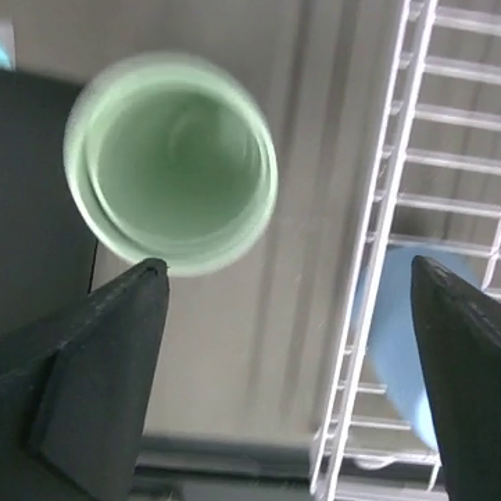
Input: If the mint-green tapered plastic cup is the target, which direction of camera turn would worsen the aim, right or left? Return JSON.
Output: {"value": "right"}
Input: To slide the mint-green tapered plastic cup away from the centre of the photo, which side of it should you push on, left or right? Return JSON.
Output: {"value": "right"}
